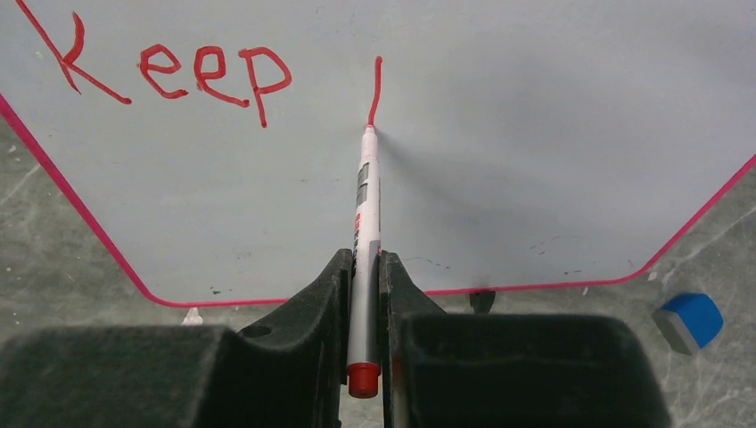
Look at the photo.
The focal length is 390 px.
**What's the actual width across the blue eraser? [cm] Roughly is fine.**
5 cm.

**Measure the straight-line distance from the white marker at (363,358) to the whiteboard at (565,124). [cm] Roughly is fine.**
18 cm.

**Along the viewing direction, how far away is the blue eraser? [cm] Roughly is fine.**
36 cm.

